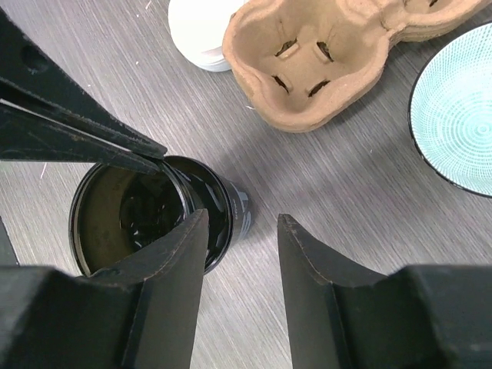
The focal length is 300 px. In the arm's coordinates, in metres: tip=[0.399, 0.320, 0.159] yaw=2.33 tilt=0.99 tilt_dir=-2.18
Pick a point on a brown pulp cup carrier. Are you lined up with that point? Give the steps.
Brown pulp cup carrier: pixel (304, 58)
Where the gripper would land, going straight down: (288, 215)
Offset right in the image ≈ 0.021 m
Offset up in the image ≈ 0.134 m
Image right, in the arm's axes = (cos(yaw), sin(yaw)) = (cos(2.33), sin(2.33)) = (-0.688, 0.725)
Image up, in the arm's axes = (-sin(yaw), cos(yaw)) = (-0.725, -0.688)
Move = offset right × image right + offset up × image up = 0.021 × (-0.688, 0.725) + 0.134 × (-0.725, -0.688) = (-0.112, -0.077) m
Goal = tip + move = (0.399, 0.320) + (-0.112, -0.077) = (0.287, 0.243) m
Distance to move = √((-0.112)² + (-0.077)²) = 0.136 m
Lined up (within 0.02 m)? 0.136 ≥ 0.02, so no
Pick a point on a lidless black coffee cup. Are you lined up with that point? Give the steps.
Lidless black coffee cup: pixel (124, 209)
Where the gripper would land, going straight down: (288, 215)
Offset right in the image ≈ -0.093 m
Offset up in the image ≈ 0.005 m
Image right, in the arm's axes = (cos(yaw), sin(yaw)) = (cos(2.33), sin(2.33)) = (-0.688, 0.725)
Image up, in the arm's axes = (-sin(yaw), cos(yaw)) = (-0.725, -0.688)
Move = offset right × image right + offset up × image up = -0.093 × (-0.688, 0.725) + 0.005 × (-0.725, -0.688) = (0.060, -0.071) m
Goal = tip + move = (0.399, 0.320) + (0.060, -0.071) = (0.459, 0.249) m
Distance to move = √(0.060² + (-0.071)²) = 0.093 m
Lined up (within 0.02 m)? 0.093 ≥ 0.02, so no
